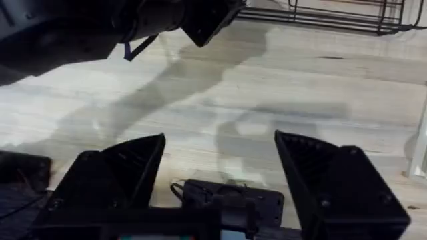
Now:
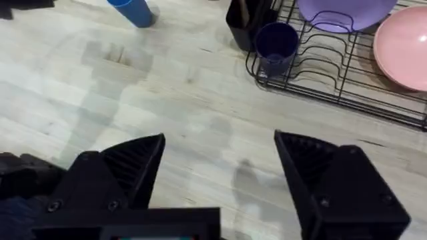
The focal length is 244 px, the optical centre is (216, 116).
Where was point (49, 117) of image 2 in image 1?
out of view
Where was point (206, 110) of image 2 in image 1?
[157, 56]
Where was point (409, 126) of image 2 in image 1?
[365, 32]
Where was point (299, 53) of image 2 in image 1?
out of view
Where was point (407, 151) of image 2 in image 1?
[365, 59]
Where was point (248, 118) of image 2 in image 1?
[204, 56]
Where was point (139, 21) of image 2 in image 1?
out of view
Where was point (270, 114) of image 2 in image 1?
[226, 47]
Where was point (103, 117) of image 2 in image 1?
[42, 87]
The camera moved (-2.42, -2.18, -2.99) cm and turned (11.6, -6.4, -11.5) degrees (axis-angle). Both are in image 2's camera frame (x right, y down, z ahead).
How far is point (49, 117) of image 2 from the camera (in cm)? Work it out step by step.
Same point in image 1: out of view, so can't triangulate
Depth by eye ≈ 62.7 cm
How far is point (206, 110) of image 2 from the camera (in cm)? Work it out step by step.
Same point in image 1: (157, 56)
Lens distortion: small
Corrected for the turn = (157, 56) rotated by (-11.6, 6.4, 11.5) degrees = (194, 100)
Shift in x = 194 - 206 = -12 px
Pixels from centre = 194 - 216 = -22 px
Depth = (focal length × move right - pixels from centre × move ahead) / shift = (244 × (-2.42) - (-22) × (-2.99)) / (-12) = (-590.48 - 65.78) / (-12) = -656.26 / (-12) = 54.7 cm
